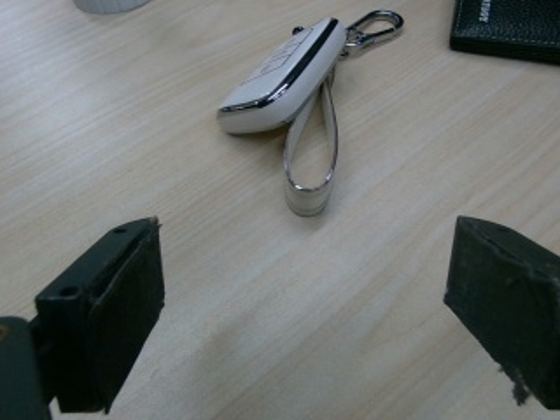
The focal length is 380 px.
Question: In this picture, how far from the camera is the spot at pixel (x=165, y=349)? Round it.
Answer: Depth: 13 centimetres.

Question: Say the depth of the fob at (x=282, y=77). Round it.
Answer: The camera is 15 centimetres from the fob at (x=282, y=77).

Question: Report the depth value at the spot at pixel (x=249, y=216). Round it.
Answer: Around 15 centimetres.

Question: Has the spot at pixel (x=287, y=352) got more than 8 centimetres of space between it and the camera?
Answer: yes

